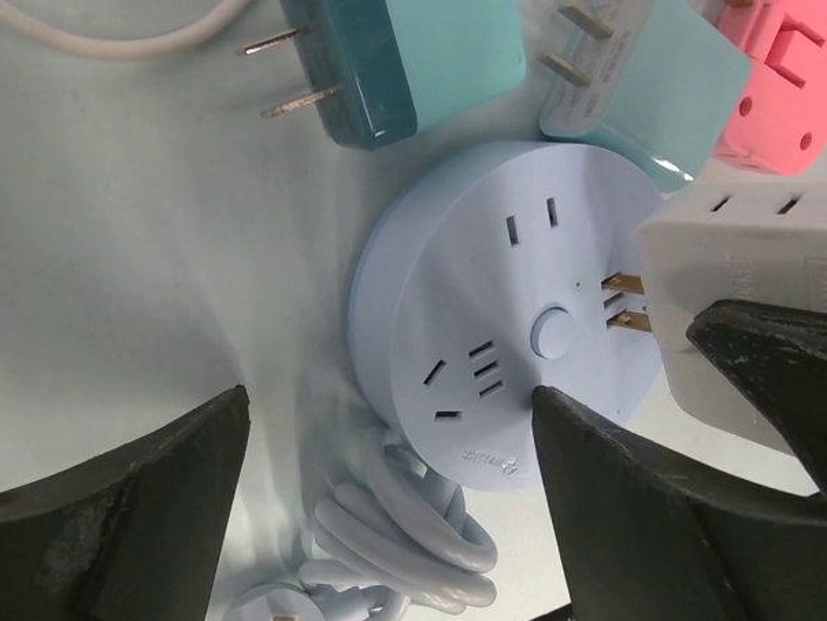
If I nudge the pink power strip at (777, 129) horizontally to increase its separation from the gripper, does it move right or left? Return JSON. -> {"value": "right"}
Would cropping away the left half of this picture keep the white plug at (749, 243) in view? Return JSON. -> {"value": "yes"}
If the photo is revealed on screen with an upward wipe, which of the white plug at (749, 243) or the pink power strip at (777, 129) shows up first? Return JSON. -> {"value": "the white plug"}
